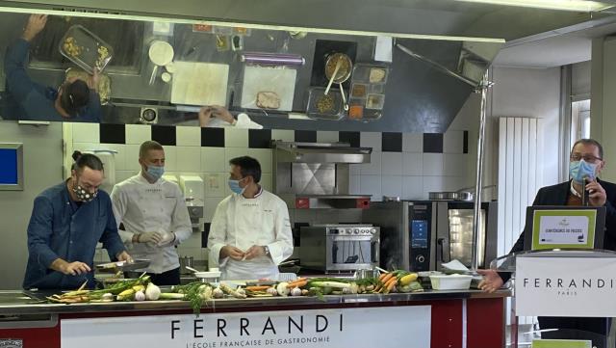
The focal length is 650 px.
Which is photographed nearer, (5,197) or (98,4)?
(98,4)

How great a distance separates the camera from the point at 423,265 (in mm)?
6105

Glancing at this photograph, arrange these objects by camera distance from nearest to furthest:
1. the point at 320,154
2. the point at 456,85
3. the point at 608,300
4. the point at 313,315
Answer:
1. the point at 608,300
2. the point at 313,315
3. the point at 456,85
4. the point at 320,154

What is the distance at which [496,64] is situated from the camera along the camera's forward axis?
714 centimetres

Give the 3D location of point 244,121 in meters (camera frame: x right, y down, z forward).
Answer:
(-0.39, -0.32, 3.99)

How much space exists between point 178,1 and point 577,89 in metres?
5.05

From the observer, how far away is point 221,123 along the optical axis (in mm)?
3955

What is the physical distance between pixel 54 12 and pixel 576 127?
19.5 feet

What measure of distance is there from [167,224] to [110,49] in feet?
6.40

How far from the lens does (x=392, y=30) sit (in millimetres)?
4324

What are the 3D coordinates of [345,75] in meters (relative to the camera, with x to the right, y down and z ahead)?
(0.23, -0.61, 4.01)

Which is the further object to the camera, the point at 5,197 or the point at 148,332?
the point at 5,197

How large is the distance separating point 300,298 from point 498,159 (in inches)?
167

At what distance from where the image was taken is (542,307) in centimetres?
294

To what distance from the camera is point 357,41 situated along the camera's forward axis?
3.95m

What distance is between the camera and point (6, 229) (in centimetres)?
507

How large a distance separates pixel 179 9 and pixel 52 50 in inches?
36.2

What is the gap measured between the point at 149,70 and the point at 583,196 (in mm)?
2588

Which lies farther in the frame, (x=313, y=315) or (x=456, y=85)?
(x=456, y=85)

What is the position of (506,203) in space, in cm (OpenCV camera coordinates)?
(221, 33, 720)

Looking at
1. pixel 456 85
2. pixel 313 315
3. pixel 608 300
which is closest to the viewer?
pixel 608 300

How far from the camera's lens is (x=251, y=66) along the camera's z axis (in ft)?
12.5

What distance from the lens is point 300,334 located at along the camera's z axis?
359cm
